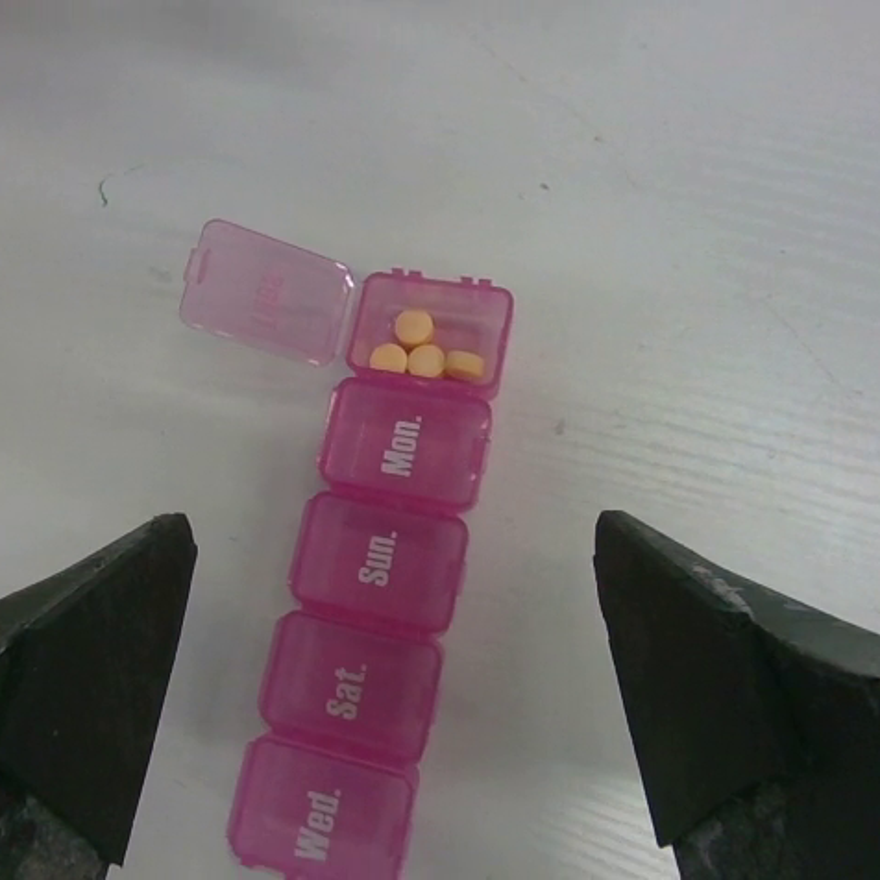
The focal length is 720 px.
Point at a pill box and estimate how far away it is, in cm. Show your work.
Location: (376, 564)
Endpoints: (297, 549), (462, 582)
Span in pixels = √((462 - 297)² + (582 - 549)²) = 168 px
Actual span ≈ 3.9 cm
Depth = focal length · actual span / span in pixels = 720 · 3.9 / 168 = 16.7 cm
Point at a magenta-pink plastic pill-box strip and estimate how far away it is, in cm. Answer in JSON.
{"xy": [350, 681], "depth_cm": 15.9}
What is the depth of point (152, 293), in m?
0.214
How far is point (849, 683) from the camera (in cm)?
6.5
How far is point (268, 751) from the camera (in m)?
0.159
